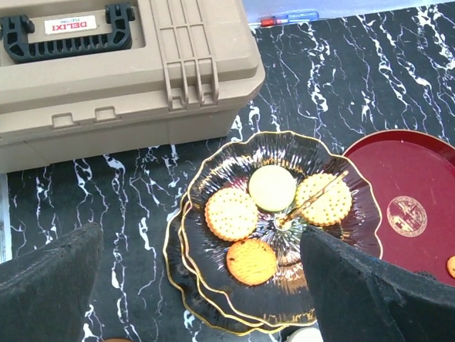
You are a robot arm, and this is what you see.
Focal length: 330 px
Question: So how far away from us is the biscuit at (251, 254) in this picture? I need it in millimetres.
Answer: 288 millimetres or so.

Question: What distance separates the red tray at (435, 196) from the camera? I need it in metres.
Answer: Looks like 0.578 metres.

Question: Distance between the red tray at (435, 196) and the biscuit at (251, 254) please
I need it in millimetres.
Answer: Estimated: 467 millimetres.

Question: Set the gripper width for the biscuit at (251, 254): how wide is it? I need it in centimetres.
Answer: Somewhere near 4.3 centimetres.

